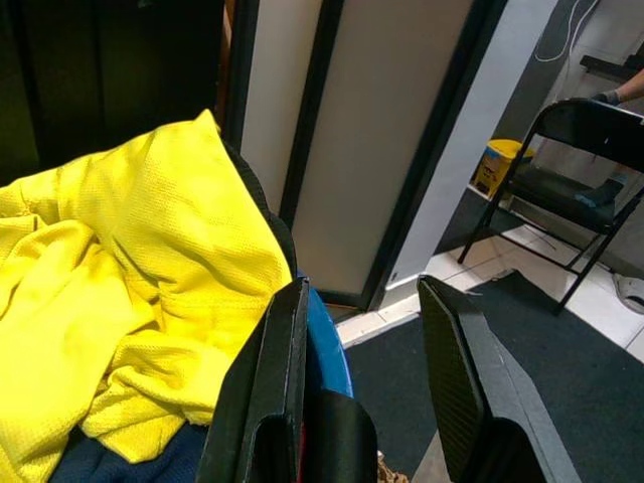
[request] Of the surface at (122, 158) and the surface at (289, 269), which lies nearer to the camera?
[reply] the surface at (289, 269)
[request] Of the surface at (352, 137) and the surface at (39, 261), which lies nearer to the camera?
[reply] the surface at (39, 261)
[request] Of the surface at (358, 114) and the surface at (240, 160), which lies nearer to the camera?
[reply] the surface at (240, 160)
